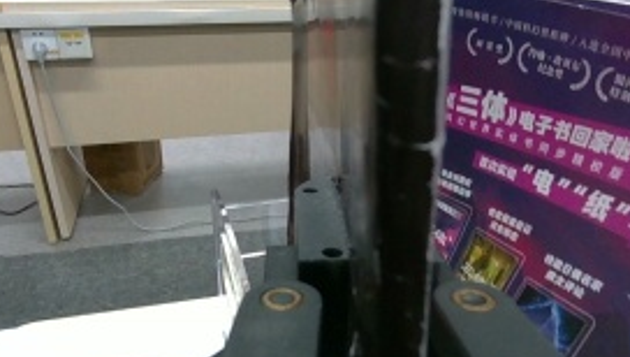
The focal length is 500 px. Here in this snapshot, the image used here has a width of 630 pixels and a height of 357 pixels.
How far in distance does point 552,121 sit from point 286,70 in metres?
1.348

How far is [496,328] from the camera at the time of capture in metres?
0.067

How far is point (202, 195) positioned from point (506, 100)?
1745 millimetres

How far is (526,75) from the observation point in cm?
24.9

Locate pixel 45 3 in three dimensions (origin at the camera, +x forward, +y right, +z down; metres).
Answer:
(1.319, -0.719, -0.466)

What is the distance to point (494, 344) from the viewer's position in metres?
0.063

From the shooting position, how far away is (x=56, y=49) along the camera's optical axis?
134.6cm

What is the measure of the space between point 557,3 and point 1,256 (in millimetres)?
1730

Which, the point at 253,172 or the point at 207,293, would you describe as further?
the point at 253,172

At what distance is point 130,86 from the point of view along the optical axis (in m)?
1.442

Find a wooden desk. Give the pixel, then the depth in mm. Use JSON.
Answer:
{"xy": [105, 56], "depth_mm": 1386}

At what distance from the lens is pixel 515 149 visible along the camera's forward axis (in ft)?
0.863

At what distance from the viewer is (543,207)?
0.247 meters

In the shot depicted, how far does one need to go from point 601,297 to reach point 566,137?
73mm

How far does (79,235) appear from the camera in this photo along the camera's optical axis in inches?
65.12

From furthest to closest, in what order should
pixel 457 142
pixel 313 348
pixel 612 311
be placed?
pixel 457 142
pixel 612 311
pixel 313 348

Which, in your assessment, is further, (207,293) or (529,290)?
(207,293)

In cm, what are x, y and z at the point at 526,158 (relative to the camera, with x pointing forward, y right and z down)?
(25.6, 10.7, -1.0)
